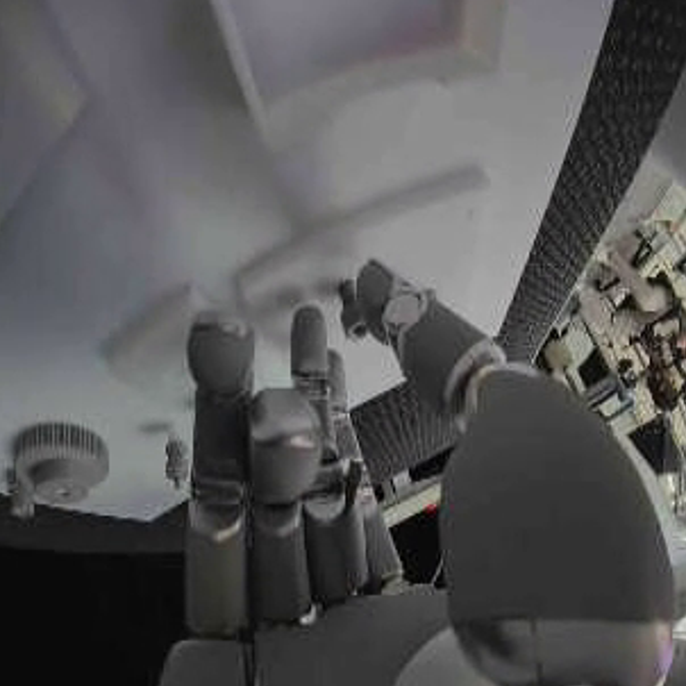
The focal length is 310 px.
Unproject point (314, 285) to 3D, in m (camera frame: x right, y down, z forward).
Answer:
(-0.013, -0.020, 0.134)

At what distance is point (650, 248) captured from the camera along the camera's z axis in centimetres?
149.1

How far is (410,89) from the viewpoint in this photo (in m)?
0.089

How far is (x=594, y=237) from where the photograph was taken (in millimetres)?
188

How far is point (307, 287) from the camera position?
134mm

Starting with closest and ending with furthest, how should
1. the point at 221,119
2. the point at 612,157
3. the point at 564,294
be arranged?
the point at 221,119, the point at 612,157, the point at 564,294

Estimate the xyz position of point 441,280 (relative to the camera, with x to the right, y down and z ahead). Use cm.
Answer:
(5.4, -2.9, 16.2)

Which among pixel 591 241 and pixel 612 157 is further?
pixel 591 241

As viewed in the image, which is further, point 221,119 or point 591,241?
point 591,241

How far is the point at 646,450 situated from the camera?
5.259 ft

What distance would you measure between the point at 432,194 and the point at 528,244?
0.094 meters

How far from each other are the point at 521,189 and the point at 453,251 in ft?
0.148

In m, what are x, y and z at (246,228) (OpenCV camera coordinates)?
(-0.036, -0.034, 0.111)

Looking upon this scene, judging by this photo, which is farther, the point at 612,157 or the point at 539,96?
the point at 612,157

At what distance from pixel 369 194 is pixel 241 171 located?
0.157 ft

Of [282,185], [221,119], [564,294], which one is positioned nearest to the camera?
[221,119]

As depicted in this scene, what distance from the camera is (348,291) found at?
0.436 ft

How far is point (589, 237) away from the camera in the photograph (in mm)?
187

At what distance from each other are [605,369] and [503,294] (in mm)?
1196

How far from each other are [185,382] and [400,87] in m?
0.142

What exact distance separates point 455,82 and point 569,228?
147 mm

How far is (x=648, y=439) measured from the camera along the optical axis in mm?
1594

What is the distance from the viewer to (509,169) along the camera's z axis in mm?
121
